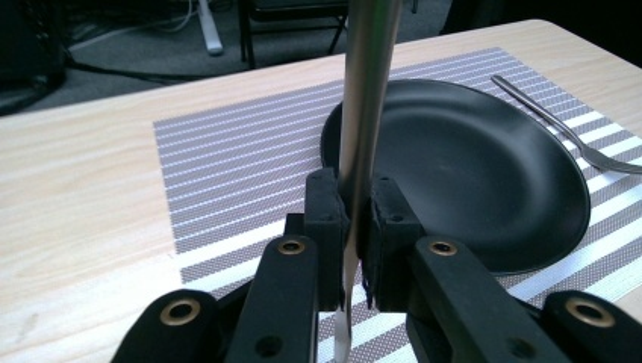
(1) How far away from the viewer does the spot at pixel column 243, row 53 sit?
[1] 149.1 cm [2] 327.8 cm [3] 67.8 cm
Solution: [1]
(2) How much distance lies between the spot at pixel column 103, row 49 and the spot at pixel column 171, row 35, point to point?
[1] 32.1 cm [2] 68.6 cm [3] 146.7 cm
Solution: [1]
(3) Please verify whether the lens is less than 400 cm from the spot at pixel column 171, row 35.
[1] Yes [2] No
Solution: [1]
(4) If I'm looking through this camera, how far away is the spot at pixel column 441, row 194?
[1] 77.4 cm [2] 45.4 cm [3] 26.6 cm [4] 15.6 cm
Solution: [3]
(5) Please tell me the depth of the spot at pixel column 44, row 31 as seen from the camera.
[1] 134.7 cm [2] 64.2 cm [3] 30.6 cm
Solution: [1]
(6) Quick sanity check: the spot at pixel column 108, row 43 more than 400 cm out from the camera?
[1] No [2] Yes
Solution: [1]
